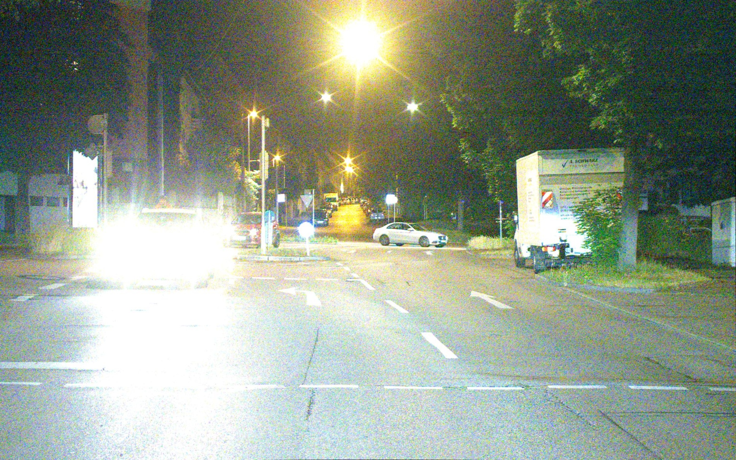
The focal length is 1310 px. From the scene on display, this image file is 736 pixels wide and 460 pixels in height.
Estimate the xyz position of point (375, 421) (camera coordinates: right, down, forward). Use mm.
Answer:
(76, 1434, 9648)

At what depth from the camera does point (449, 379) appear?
478 inches

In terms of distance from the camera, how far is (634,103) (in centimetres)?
2775

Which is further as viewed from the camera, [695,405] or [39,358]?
[39,358]

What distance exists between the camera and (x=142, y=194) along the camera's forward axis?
6786cm

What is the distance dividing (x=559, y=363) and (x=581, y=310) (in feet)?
25.5

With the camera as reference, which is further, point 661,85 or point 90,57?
point 90,57

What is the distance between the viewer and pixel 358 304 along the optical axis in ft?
70.7

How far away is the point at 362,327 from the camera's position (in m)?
17.5

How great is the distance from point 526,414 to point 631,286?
51.4 feet

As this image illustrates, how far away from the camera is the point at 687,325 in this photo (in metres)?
18.2

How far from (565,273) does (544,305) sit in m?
7.37

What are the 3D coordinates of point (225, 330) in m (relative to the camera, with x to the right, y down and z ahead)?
(-1.78, 1.33, 16.74)

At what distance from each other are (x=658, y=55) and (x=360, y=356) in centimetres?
1413

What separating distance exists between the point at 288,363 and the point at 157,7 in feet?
205

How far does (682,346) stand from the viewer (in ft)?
51.3

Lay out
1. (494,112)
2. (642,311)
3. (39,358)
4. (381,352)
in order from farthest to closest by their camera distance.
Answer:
(494,112) → (642,311) → (381,352) → (39,358)

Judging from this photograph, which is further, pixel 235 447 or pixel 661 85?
pixel 661 85

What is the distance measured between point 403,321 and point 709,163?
40907mm

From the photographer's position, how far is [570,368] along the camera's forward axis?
13.2m

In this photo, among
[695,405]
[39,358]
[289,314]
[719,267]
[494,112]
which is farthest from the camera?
[494,112]

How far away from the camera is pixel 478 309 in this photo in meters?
21.0

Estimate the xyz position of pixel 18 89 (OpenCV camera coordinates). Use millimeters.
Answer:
(-12726, -4939, 48189)
